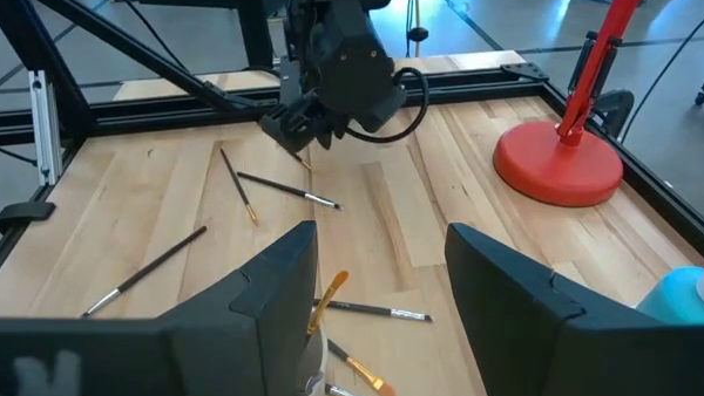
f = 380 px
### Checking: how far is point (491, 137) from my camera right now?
About 54.3 centimetres from the camera.

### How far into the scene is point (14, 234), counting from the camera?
Roughly 42.5 centimetres.

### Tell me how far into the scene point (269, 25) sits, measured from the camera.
Roughly 102.6 centimetres from the viewpoint.

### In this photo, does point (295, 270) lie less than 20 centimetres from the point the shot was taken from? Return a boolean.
true

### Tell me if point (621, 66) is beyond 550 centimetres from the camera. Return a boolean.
false

